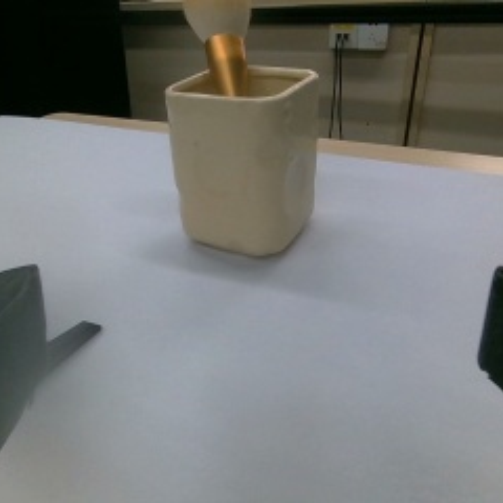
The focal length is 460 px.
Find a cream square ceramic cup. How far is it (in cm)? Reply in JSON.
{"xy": [242, 139], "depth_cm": 26.1}
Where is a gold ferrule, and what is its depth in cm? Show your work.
Position in the image: (223, 47)
Edge pixels: (209, 67), (247, 63)
Span in pixels = √((247 - 209)² + (67 - 63)²) = 38 px
True span ≈ 2.5 cm
Depth = focal length × true span / span in pixels = 460 × 2.5 / 38 = 30.3 cm
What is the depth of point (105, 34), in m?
1.374
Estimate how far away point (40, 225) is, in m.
0.375
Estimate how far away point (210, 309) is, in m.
0.271
